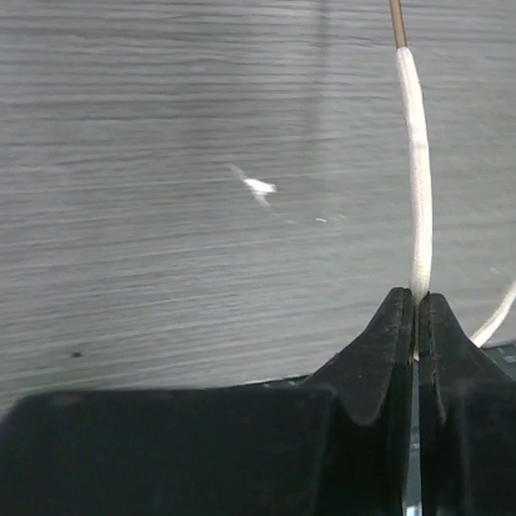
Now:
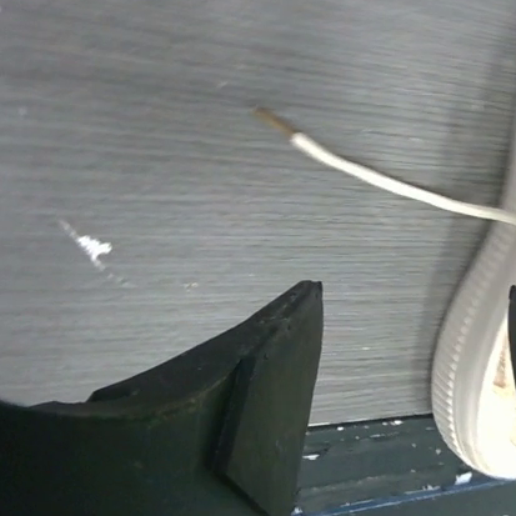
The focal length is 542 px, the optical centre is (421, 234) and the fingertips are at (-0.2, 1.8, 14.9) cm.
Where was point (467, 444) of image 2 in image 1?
out of view
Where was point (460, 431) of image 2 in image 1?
out of view
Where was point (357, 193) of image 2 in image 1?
[475, 118]
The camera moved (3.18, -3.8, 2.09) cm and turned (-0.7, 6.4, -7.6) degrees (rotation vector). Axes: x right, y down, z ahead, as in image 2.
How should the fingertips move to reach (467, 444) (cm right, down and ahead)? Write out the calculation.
In image 1: out of view, so can't triangulate
Estimated depth ≈ 26.6 cm
Right of the camera = (x − centre x) × depth ÷ focal length = (467 − 421) × 26.6 ÷ 542 = 2.3 cm
Down from the camera = (y − centre y) × depth ÷ focal length = (444 − 234) × 26.6 ÷ 542 = 10.3 cm
From the fingertips = (right, down, depth) − fingertips = (2.3, 10.3, 26.6) − (-0.2, 1.8, 14.9) = (2.5, 8.5, 11.7) cm
Between the fingers? no
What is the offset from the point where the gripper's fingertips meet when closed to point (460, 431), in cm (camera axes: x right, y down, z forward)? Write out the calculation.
In image 1: out of view, so can't triangulate
Estimated depth ≈ 26.8 cm
Right of the camera = (x − centre x) × depth ÷ focal length = (460 − 421) × 26.8 ÷ 542 = 1.9 cm
Down from the camera = (y − centre y) × depth ÷ focal length = (431 − 234) × 26.8 ÷ 542 = 9.7 cm
From the fingertips = (right, down, depth) − fingertips = (1.9, 9.7, 26.8) − (-0.2, 1.8, 14.9) = (2.1, 7.9, 11.9) cm
Between the fingers? no
